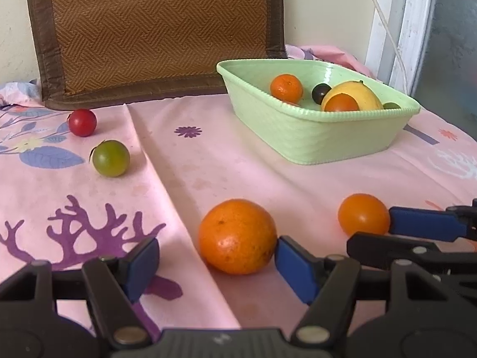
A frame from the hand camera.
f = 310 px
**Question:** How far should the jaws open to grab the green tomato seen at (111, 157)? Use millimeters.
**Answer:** Maybe 28 millimeters.

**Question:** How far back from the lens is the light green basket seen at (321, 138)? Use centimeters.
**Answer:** Approximately 22.7 centimeters.

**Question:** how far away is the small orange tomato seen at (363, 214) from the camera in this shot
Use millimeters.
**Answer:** Maybe 169 millimeters.

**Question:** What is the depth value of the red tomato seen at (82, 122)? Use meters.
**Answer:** About 0.265 meters.

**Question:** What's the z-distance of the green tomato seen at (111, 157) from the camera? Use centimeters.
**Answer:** It's 21.0 centimeters away.

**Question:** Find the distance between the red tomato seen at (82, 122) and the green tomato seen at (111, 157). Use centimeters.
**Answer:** Around 8.3 centimeters.

